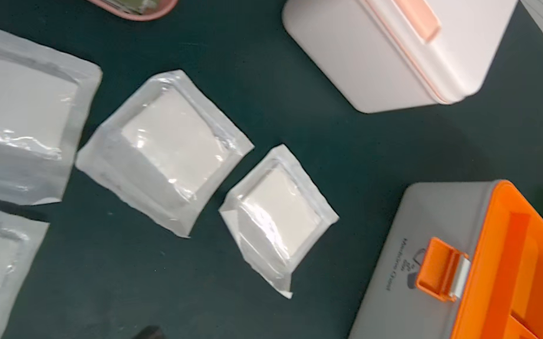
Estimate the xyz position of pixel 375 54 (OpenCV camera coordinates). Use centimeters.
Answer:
(9.1, -9.4, 32.9)

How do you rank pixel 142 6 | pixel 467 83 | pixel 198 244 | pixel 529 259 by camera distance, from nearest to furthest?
pixel 467 83, pixel 142 6, pixel 198 244, pixel 529 259

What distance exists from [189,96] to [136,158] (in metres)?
0.062

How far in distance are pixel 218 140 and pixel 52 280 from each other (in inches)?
5.71

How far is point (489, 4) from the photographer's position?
30.3 centimetres

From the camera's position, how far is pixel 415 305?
1.200 ft

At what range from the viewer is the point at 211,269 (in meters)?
0.365

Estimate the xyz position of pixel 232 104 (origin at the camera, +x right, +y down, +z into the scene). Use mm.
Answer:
(-32, -57, 372)

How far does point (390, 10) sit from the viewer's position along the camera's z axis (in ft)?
0.910

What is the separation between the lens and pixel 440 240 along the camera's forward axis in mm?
348

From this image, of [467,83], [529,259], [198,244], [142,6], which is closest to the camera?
[467,83]

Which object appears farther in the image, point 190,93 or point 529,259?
point 529,259

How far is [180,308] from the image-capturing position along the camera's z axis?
35.5 cm

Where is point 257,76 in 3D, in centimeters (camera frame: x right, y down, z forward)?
(-1.0, -8.4, 38.2)

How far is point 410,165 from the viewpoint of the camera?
1.529 feet

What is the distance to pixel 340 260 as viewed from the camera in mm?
422

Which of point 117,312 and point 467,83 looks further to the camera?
point 117,312

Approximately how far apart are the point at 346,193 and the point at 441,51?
18.6 cm

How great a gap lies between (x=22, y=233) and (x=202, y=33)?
18.7cm

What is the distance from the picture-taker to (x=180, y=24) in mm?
352

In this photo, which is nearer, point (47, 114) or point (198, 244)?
point (47, 114)

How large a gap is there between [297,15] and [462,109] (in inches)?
11.31

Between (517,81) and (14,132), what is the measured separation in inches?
25.04
